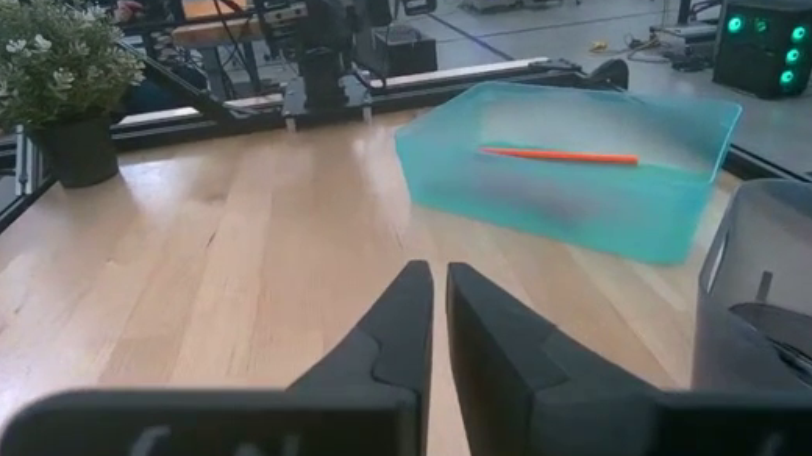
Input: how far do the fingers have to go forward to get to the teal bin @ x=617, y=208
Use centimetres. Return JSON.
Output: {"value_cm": 24.0}
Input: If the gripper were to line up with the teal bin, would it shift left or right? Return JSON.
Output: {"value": "right"}
